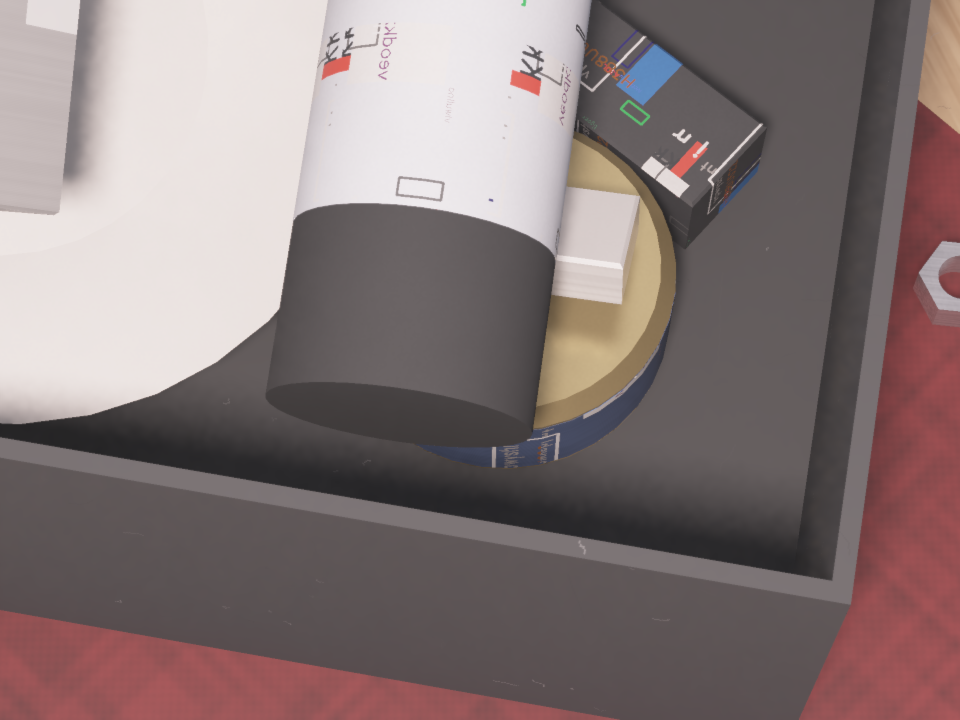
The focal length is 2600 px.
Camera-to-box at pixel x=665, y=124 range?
Around 66.1 centimetres.
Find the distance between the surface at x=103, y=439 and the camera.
Around 65.7 centimetres.
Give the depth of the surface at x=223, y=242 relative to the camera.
Around 64.5 centimetres.
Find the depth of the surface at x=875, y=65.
Around 65.6 centimetres.
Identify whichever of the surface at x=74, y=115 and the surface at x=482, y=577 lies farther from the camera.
The surface at x=74, y=115.
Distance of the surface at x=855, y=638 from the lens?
Around 64.1 centimetres.
